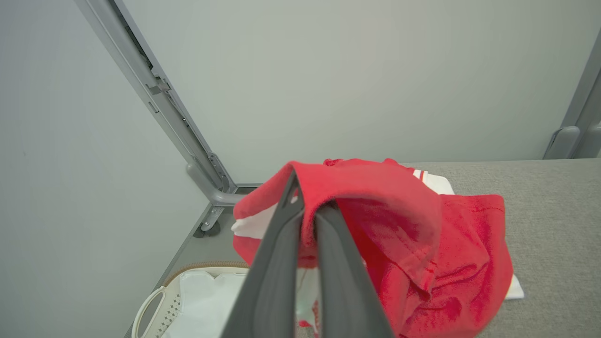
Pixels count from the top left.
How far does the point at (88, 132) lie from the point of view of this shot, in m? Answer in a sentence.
The camera's distance to the point at (88, 132) comes out to 0.482 metres.
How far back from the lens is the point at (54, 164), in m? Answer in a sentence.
The point at (54, 164) lies at roughly 0.428 metres from the camera.
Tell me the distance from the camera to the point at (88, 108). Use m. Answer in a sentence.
Measured from the camera, the point at (88, 108) is 0.482 metres away.
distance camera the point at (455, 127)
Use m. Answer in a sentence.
In camera coordinates, the point at (455, 127) has a depth of 0.531 metres.
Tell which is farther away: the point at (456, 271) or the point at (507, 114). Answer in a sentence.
Of the point at (456, 271) and the point at (507, 114), the one sitting further away is the point at (507, 114).
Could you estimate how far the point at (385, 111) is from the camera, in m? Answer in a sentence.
The range from the camera to the point at (385, 111) is 0.552 metres.
